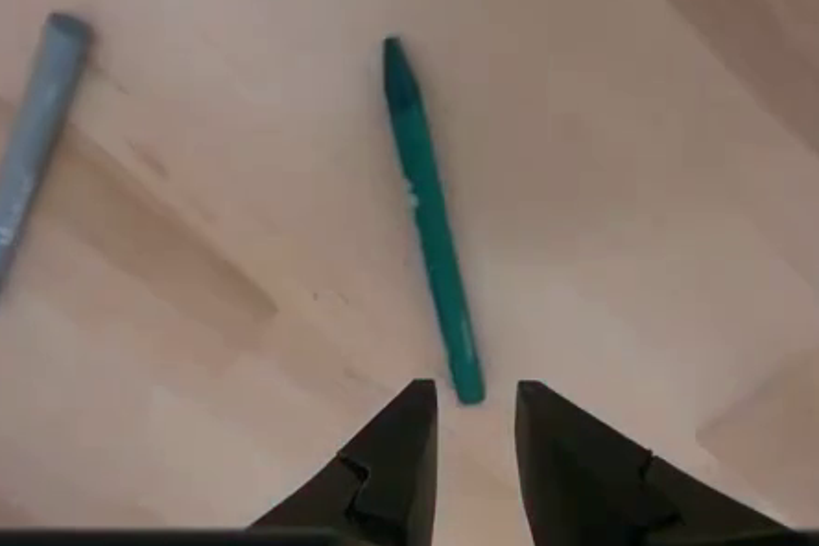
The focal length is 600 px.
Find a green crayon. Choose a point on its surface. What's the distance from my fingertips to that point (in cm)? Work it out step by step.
Where the fingertips would meet: pixel (482, 403), depth ≈ 10.9 cm
Green crayon: pixel (430, 214), depth ≈ 13.5 cm
Forward = object depth - fingertip depth = 13.5 - 10.9 = 2.6 cm
Right of the fingertips ≈ -0.9 cm
Down from the fingertips ≈ -3.8 cm
Straight-line distance = sqrt(forward^2 + right^2 + down^2) = sqrt(2.6^2 + (-0.9)^2 + (-3.8)^2) = 4.7 cm
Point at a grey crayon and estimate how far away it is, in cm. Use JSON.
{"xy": [15, 157], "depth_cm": 14.3}
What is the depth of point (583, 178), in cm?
13.3
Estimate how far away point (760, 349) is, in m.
0.146
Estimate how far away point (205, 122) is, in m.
0.137
